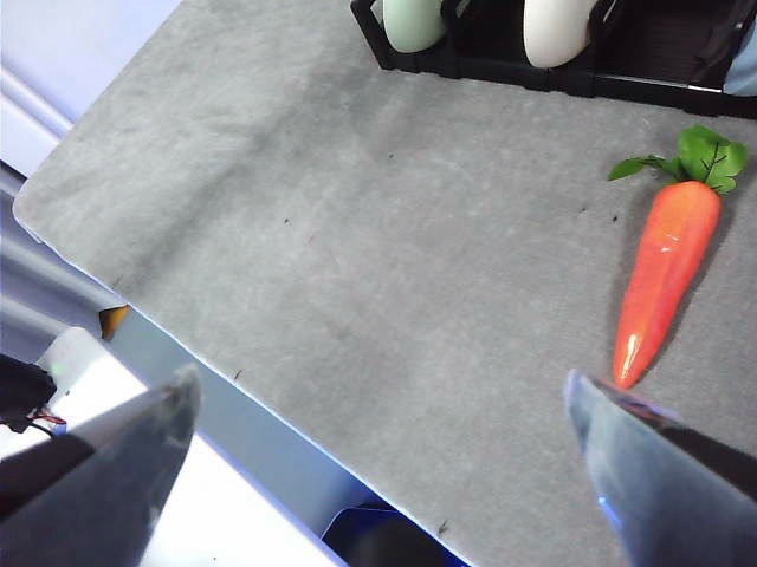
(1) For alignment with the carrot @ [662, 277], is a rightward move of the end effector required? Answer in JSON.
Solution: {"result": true}
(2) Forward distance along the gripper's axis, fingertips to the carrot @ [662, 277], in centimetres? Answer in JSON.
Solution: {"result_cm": 19.4}
